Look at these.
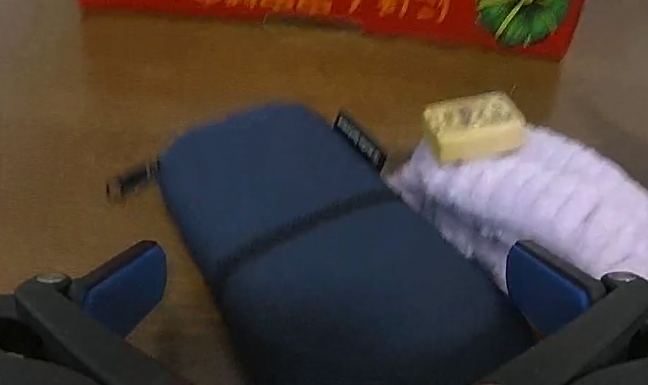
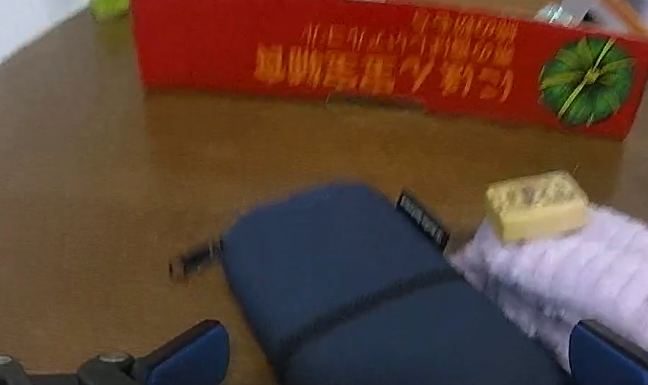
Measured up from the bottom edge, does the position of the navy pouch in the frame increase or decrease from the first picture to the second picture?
Decrease
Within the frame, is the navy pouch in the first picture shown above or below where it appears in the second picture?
Above
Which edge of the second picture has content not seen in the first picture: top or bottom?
Top
